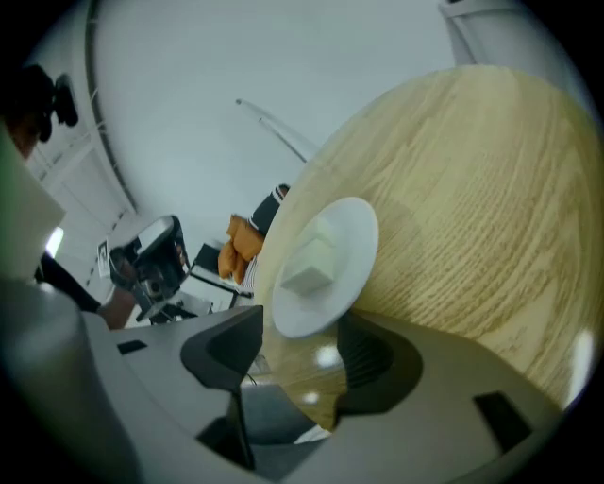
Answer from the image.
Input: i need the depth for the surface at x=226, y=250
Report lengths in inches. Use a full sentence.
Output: From the viewpoint of this photo, the surface at x=226, y=250 is 61.5 in away.
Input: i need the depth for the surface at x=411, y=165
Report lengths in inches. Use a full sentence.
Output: From the viewpoint of this photo, the surface at x=411, y=165 is 4.4 in away.
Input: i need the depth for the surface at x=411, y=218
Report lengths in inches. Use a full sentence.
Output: From the viewpoint of this photo, the surface at x=411, y=218 is 3.7 in away.
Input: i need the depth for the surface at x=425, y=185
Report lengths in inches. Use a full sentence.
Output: From the viewpoint of this photo, the surface at x=425, y=185 is 3.6 in away.
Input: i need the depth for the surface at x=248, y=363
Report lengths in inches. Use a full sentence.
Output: From the viewpoint of this photo, the surface at x=248, y=363 is 2.7 in away.
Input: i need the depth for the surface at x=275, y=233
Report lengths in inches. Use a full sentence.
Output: From the viewpoint of this photo, the surface at x=275, y=233 is 13.6 in away.
